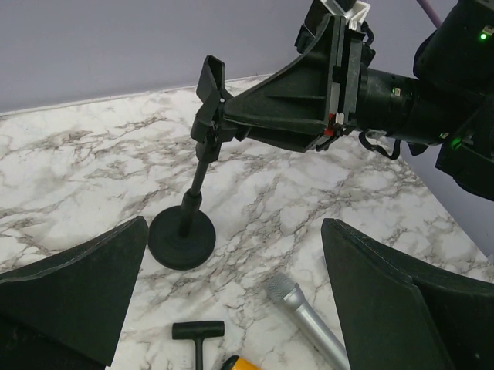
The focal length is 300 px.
Input: Side offset from my fingertips to the microphone, in cm?
Output: right by 6.2
Input: Along the direction of approach, how far does the microphone lie ahead of the tips, in cm?
Output: 9.0
